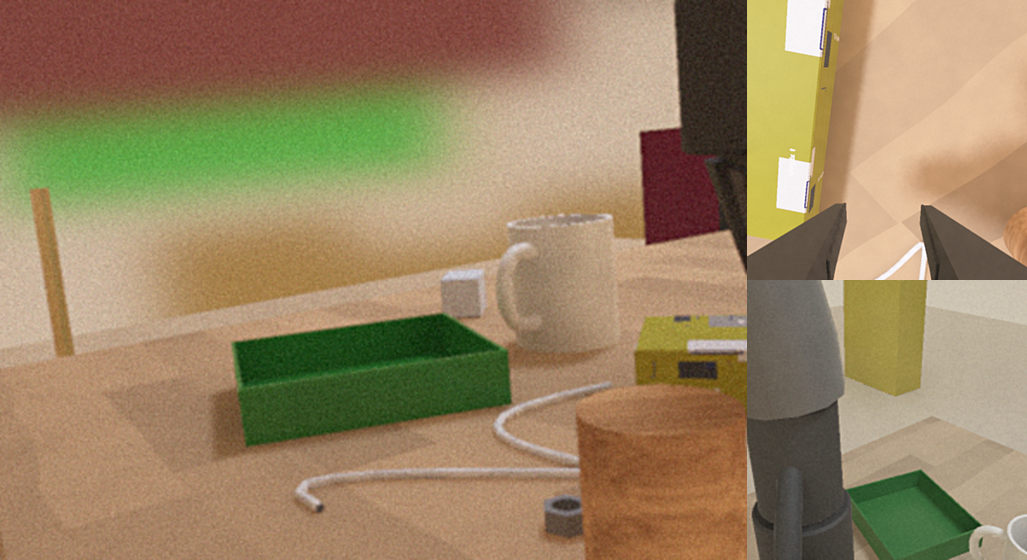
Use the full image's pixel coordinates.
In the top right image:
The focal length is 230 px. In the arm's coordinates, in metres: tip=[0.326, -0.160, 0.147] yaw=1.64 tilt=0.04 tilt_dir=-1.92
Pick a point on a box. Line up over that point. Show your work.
Box: at (761, 110)
Spot straight below the gripper: (887, 154)
Error right in the picture ≈ -0.067 m
Error up in the picture ≈ 0.035 m
Picture right, in the arm's axes = (cos(yaw), sin(yaw)) = (cos(1.64), sin(1.64)) = (-0.069, 0.998)
Picture up, in the arm's axes = (-sin(yaw), cos(yaw)) = (-0.998, -0.069)
Move = error right × picture right + error up × picture up = -0.067 × (-0.069, 0.998) + 0.035 × (-0.998, -0.069) = (-0.030, -0.069) m
New position = tip + move = (0.326, -0.160) + (-0.030, -0.069) = (0.296, -0.229) m
Distance to move = √((-0.030)² + (-0.069)²) = 0.075 m
Lined up already (within 0.02 m)? 0.075 ≥ 0.02, so no
